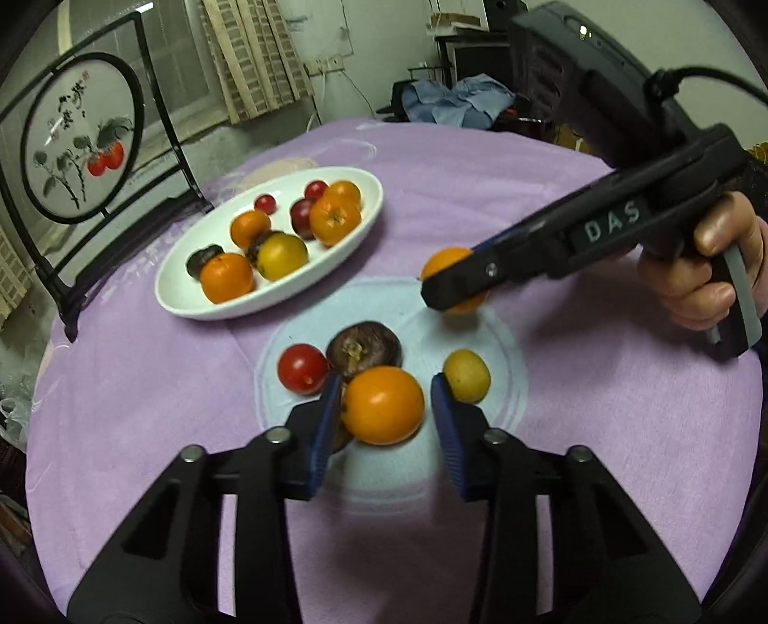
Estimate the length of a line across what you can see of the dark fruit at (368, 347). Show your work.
True size: about 4.1 cm
Opposite edges: (327, 361), (397, 338)
Apparent size = sqrt((397 - 327)^2 + (361 - 338)^2) = 74 px
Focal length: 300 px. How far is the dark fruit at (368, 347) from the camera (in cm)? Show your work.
Depth = focal length * true size / apparent size = 300 * 4.1 / 74 = 16.6 cm
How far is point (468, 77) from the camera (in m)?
1.150
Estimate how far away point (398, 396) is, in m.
0.121
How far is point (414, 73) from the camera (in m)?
1.182
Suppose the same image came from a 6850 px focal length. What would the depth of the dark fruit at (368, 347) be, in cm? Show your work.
Depth = focal length * true size / apparent size = 6850 * 4.1 / 74 = 379.5 cm
